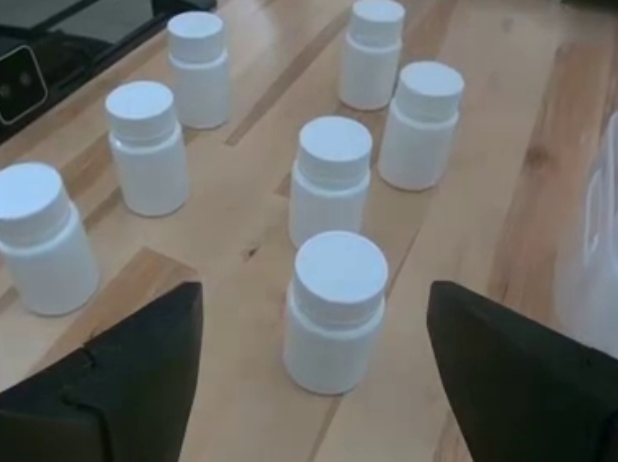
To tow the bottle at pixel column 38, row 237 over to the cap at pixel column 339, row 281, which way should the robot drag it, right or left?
right
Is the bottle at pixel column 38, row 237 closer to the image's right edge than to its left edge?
no
